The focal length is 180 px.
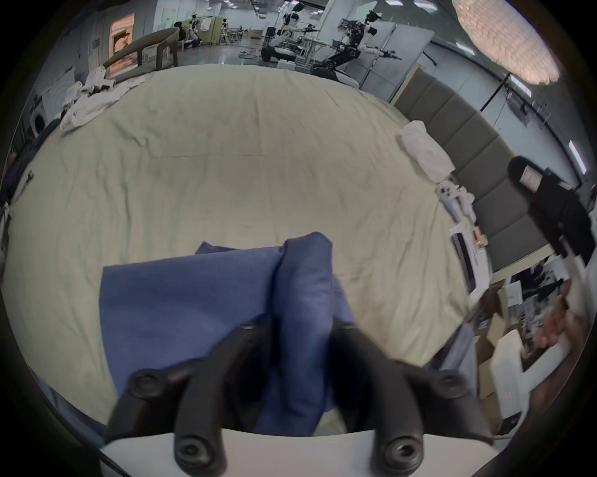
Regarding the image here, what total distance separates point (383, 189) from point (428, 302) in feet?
0.740

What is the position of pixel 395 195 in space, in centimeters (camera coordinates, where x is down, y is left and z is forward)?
(-9.0, -19.9, 32.1)

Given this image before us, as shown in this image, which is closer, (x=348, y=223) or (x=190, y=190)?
(x=190, y=190)

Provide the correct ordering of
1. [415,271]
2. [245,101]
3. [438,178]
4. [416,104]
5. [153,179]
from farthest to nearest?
[416,104] → [438,178] → [245,101] → [415,271] → [153,179]

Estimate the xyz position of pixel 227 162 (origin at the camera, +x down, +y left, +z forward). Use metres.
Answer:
(-0.110, 0.102, 0.226)

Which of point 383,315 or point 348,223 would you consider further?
point 348,223

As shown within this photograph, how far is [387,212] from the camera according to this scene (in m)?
0.287

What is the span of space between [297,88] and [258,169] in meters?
0.476

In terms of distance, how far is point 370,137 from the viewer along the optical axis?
41.4cm

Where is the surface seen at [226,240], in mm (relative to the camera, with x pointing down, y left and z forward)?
(2, 78, 181)

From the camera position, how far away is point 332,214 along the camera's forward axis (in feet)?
0.795

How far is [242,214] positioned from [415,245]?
29.3cm

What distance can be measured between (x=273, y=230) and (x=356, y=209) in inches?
5.39

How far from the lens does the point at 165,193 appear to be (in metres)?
0.177

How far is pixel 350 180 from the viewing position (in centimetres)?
28.9

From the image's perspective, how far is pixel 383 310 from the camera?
20.3cm

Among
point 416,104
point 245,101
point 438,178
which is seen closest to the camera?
point 245,101

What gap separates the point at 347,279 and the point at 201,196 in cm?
20.5

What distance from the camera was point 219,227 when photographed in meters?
0.184

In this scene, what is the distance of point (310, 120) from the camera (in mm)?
352

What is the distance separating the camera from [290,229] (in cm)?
21.1

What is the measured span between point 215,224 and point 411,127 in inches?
26.34

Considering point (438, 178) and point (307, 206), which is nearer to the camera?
point (307, 206)
